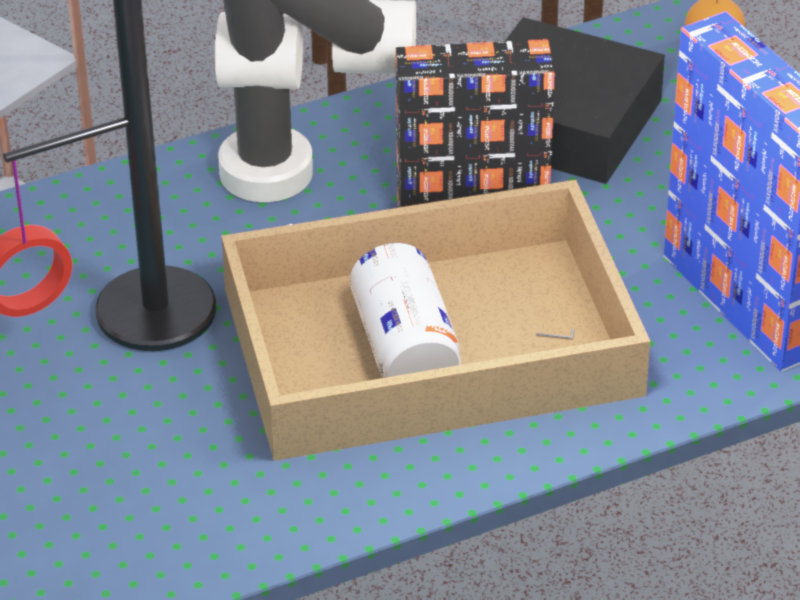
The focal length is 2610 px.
1. What depth would a depth sensor at the camera report for the spot at pixel [391, 333] (cm)? Answer in JSON.
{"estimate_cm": 257}
2. Where along the depth axis is the box near [472, 119], counting from the camera (cm)? Answer in JSON.
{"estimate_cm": 270}
3. How far off is the spot at pixel [131, 406] from whoever took this picture (cm)? Answer in JSON.
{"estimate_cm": 261}
4. Tell me the distance between the camera and the spot at pixel [266, 115]. Answer in cm. Answer in JSON.
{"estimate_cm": 279}
5. Please compute the straight-line distance between the spot at pixel [131, 406] and the box near [472, 119]. Answer in cm. Answer in JSON.
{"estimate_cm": 46}
6. Kindly provide the distance between the jar near [403, 311] and the spot at pixel [320, 419]. Answer in cm. Answer in JSON.
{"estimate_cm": 14}
